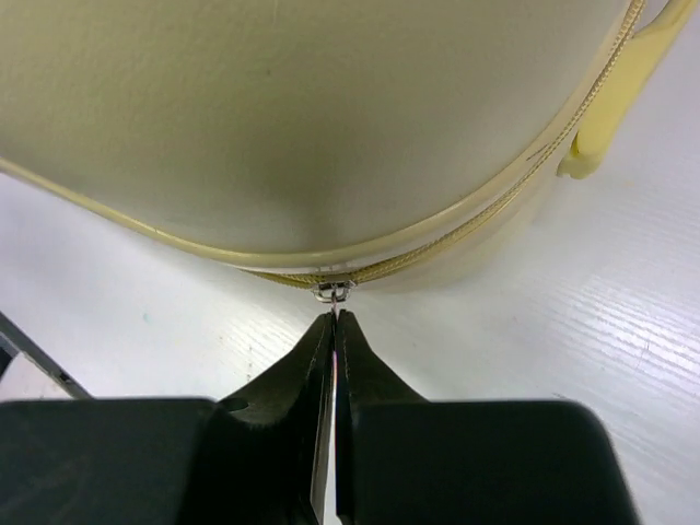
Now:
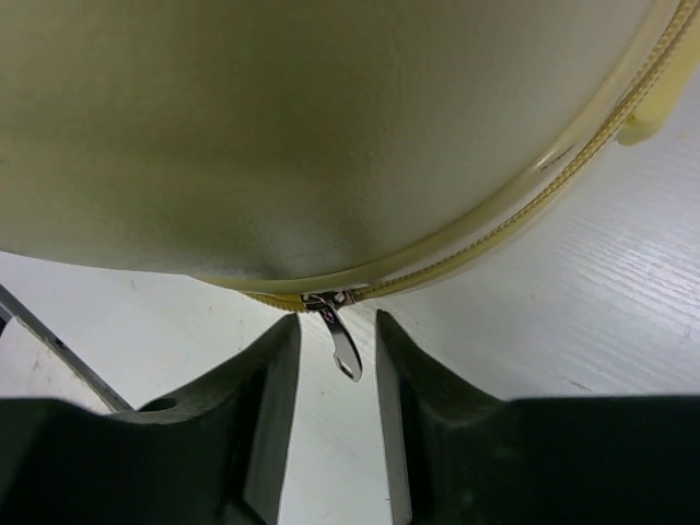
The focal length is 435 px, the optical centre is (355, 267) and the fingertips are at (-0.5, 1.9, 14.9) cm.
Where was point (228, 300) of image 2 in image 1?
[236, 328]
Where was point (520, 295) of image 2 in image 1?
[503, 316]
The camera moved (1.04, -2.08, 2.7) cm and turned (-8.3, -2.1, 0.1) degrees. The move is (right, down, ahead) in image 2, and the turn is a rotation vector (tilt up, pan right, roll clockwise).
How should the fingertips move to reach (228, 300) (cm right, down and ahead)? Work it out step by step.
In image 1: (236, 328)
Lens distortion: small
Without the rotation = (236, 328) rotated by (8.3, 2.1, -0.1) degrees = (254, 265)
Disparity in y = 265 - 300 = -35 px
Pixels from centre = 265 - 267 = -2 px
Depth = (focal length * move down - pixels from centre * move ahead) / disparity = (435 * (-2.08) - (-2) * 2.7) / (-35) = (-904.8 - (-5.4)) / (-35) = -899.4 / (-35) = 25.7 cm
Right of the camera = (x - centre x) * depth / focal length = (228 - 355) * 25.7 / 435 = -7.5 cm
Down from the camera = (y - centre y) * depth / focal length = (300 - 267) * 25.7 / 435 = 1.9 cm
From the fingertips = (right, down, depth) - fingertips = (-7.5, 1.9, 25.7) - (-0.5, 1.9, 14.9) = (-7.0, 0.0, 10.8) cm
Is that point where the fingertips would close? no
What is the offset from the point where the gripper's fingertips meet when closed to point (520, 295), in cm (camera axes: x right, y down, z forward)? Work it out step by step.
In image 1: (503, 316)
Lens distortion: small
Without the rotation = (503, 316) rotated by (8.3, 2.1, -0.1) degrees = (520, 253)
Disparity in y = 253 - 295 = -42 px
Pixels from centre = 253 - 267 = -14 px
Depth = (focal length * move down - pixels from centre * move ahead) / disparity = (435 * (-2.08) - (-14) * 2.7) / (-42) = (-904.8 - (-37.8)) / (-42) = -867 / (-42) = 20.6 cm
Right of the camera = (x - centre x) * depth / focal length = (520 - 355) * 20.6 / 435 = 7.8 cm
Down from the camera = (y - centre y) * depth / focal length = (295 - 267) * 20.6 / 435 = 1.3 cm
From the fingertips = (right, down, depth) - fingertips = (7.8, 1.3, 20.6) - (-0.5, 1.9, 14.9) = (8.3, -0.6, 5.7) cm
Is that point where the fingertips would close? no
